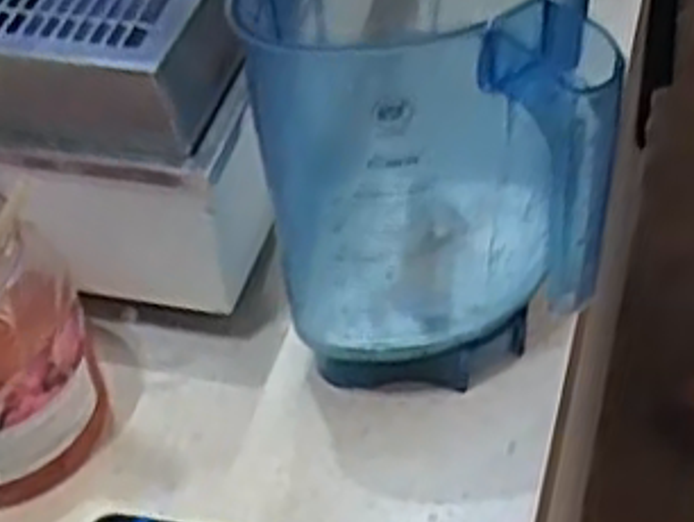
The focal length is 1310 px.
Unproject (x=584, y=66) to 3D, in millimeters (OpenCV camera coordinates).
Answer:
(90, -73, 494)

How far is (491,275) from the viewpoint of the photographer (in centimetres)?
60.4

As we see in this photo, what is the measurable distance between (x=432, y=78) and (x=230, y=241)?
16.7 cm

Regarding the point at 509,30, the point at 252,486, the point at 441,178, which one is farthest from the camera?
the point at 252,486

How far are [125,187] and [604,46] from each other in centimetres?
23.5

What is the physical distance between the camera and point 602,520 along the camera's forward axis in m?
1.38

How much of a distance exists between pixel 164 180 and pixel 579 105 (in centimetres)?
20.7

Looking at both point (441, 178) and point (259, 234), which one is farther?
point (259, 234)

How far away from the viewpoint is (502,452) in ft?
2.03

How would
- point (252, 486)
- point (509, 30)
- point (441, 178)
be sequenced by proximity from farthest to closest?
point (252, 486), point (441, 178), point (509, 30)

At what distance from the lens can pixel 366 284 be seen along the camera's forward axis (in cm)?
58.3

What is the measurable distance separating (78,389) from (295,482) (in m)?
0.11

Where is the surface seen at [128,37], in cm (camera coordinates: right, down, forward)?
(-9.8, -10.0, 59.1)

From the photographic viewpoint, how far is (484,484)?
1.986 feet

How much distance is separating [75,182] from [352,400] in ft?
0.56

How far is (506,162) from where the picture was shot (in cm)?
54.8

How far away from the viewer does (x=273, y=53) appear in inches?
19.48

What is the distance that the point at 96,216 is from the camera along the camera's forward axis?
24.12 inches

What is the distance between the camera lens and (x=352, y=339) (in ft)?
2.00

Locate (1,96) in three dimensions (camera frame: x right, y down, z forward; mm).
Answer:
(-158, -75, 602)

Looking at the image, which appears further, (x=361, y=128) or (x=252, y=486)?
(x=252, y=486)

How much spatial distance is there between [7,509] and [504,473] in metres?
0.23

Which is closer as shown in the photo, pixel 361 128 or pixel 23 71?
pixel 361 128
